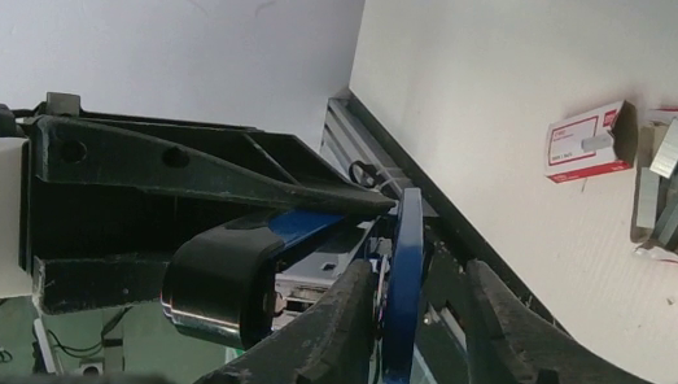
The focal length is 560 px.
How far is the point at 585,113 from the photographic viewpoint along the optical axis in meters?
0.338

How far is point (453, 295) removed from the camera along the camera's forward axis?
1.665ft

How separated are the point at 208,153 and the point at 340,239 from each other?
0.078 meters

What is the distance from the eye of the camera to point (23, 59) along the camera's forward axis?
75.5 centimetres

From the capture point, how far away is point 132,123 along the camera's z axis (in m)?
0.220

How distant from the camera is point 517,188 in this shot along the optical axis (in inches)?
16.63

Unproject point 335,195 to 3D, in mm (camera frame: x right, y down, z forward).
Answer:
(-1, 1, 202)

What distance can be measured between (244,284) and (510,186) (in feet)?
1.101

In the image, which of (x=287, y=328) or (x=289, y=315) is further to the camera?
(x=289, y=315)

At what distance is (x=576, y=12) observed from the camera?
14.33 inches

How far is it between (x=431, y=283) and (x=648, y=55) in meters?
0.313

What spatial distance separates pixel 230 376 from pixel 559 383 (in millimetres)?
43

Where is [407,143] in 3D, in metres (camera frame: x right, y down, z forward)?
(0.078, -0.054, 0.619)

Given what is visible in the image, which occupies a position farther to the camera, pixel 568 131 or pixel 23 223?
pixel 568 131

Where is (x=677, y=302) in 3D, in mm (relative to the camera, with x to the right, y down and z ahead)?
(184, 61, 278)

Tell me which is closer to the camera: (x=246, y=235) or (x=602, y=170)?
(x=246, y=235)

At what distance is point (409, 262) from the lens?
0.437 feet

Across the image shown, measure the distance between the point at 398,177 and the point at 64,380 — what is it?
1.992ft

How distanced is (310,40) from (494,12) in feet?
1.354

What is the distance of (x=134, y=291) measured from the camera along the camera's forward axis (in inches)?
8.65

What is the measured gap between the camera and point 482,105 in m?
0.473

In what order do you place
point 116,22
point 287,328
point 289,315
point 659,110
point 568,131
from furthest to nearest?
point 116,22
point 568,131
point 659,110
point 289,315
point 287,328

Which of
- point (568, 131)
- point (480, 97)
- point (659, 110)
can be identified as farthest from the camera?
point (480, 97)
